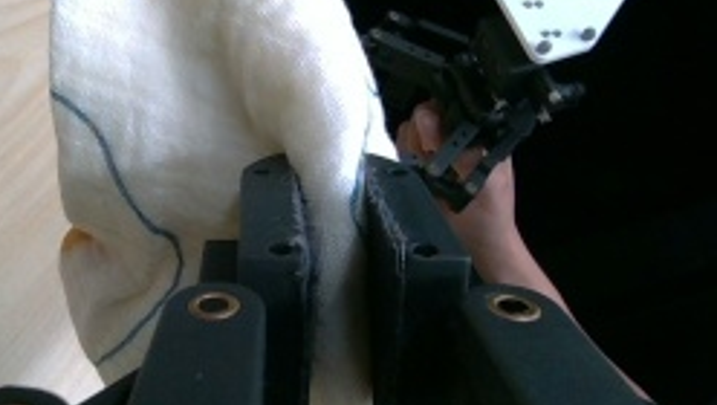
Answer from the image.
1. Which is the more distant of point <542, 91> and the cloth at <189, 96>?
point <542, 91>
2. Say how far the cloth at <189, 96> is from point <15, 62>. I need it in m. Just the number.
0.201
3. What's the distance to point <351, 308> from the camera position, in m? Just the number.
0.092
